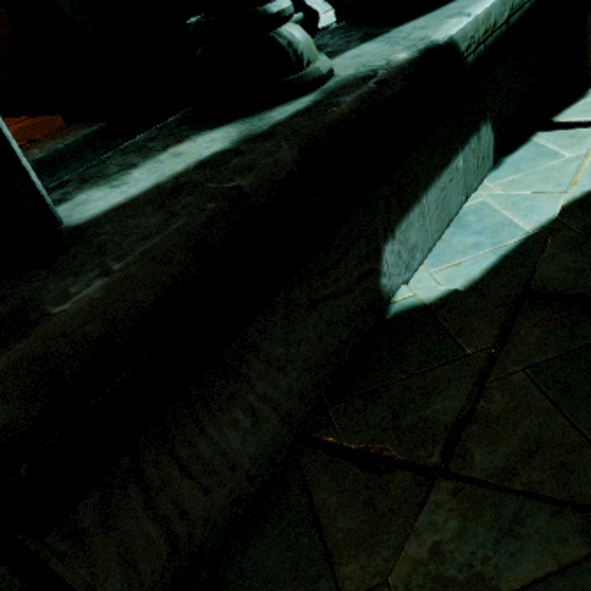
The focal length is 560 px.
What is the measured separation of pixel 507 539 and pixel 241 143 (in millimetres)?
1108

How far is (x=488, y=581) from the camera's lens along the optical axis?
3.42ft

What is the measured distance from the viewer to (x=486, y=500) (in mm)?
1207

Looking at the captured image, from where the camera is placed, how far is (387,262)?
1.99m

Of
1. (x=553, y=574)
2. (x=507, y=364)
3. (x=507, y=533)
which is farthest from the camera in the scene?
(x=507, y=364)

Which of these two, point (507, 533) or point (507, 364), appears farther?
point (507, 364)

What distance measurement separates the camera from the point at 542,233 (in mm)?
2171

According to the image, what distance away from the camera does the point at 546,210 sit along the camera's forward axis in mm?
2314

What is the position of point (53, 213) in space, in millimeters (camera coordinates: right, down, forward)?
(-474, -153, 1271)

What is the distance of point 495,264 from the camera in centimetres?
208

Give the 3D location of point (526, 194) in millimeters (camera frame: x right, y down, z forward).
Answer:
(1039, -448, 2480)

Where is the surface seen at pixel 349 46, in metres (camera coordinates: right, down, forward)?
(0.21, -0.85, 2.12)

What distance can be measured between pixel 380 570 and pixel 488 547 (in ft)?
0.81

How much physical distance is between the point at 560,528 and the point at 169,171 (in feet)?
3.91

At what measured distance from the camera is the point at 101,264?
1.06 meters

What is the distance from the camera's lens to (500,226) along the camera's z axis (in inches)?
90.9

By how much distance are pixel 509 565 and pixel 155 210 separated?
1.03 meters

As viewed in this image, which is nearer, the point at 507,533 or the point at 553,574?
the point at 553,574

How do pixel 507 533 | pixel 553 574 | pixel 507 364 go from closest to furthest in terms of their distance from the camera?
pixel 553 574
pixel 507 533
pixel 507 364

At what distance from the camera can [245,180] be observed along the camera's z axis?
4.05 feet

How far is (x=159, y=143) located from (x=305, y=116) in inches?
16.2

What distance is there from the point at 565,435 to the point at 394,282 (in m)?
0.88
